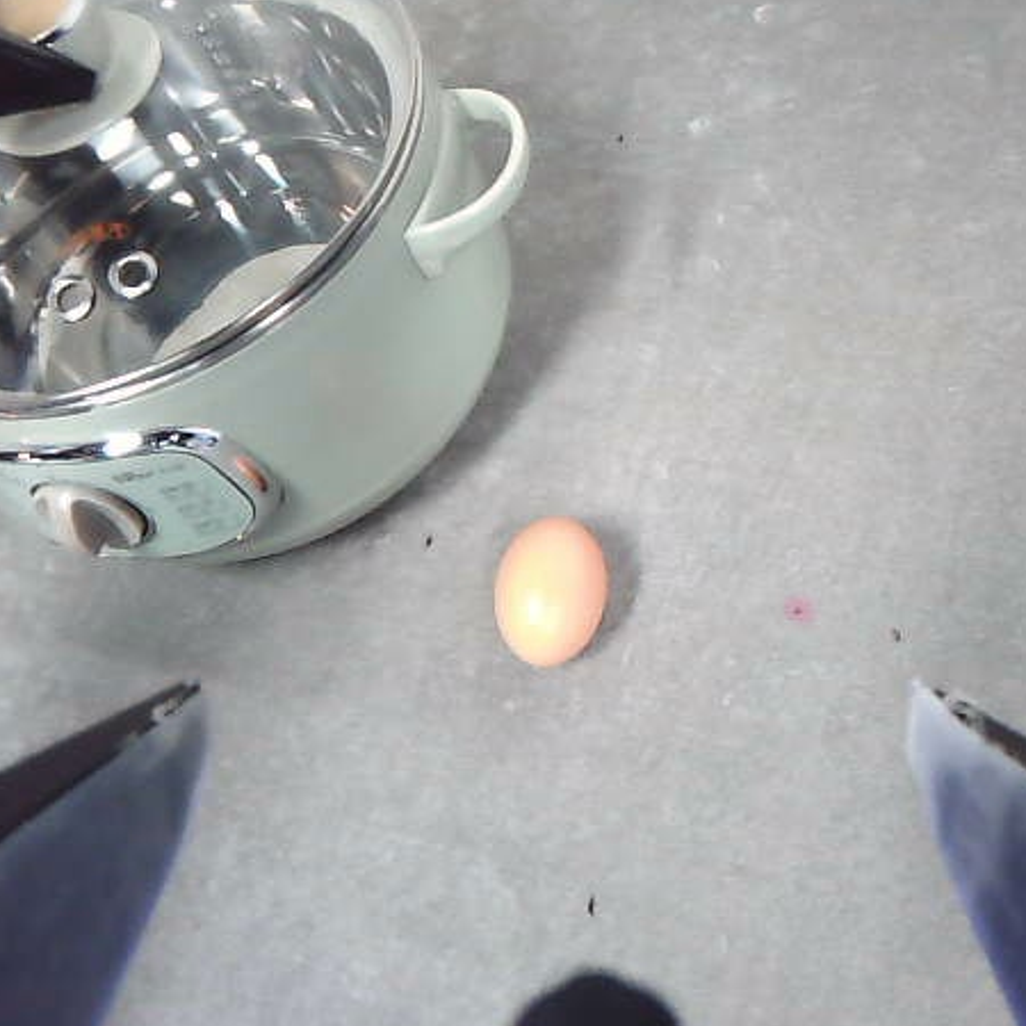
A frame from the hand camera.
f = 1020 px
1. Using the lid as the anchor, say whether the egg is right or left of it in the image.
Right
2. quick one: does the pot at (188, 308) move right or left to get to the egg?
Right
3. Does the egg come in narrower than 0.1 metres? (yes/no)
Yes
